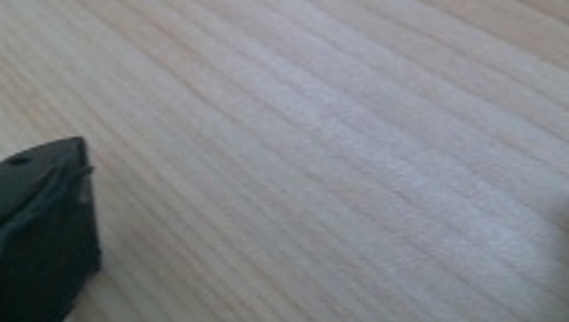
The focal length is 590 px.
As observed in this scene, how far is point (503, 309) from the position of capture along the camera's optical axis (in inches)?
3.75

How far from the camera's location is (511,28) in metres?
0.117

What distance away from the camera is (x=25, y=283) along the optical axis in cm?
6.8

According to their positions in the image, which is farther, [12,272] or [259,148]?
[259,148]

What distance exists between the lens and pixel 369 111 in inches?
4.36

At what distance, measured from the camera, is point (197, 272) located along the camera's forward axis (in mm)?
100

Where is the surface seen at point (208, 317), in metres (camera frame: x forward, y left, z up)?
(0.097, 0.012, -0.025)

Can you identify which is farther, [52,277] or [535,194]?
[535,194]

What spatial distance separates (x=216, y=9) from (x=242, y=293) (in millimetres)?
59

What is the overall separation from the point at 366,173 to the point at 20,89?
0.228 ft

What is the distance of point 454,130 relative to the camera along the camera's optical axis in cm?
10.8

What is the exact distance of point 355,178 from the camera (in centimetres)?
10.5

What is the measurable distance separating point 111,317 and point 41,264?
30mm

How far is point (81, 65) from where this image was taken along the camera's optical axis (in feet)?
0.385

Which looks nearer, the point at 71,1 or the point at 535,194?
the point at 535,194

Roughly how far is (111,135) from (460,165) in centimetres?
6.5

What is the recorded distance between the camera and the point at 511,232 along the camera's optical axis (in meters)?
0.100

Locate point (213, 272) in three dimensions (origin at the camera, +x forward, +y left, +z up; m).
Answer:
(0.100, 0.012, -0.018)

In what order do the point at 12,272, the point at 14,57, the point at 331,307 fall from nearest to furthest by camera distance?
the point at 12,272 < the point at 331,307 < the point at 14,57

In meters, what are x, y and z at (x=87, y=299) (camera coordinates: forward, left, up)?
(0.099, 0.032, -0.023)

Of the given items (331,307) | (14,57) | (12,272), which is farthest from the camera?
(14,57)

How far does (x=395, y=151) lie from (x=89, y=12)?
0.230 feet

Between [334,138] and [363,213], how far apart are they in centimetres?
1.5
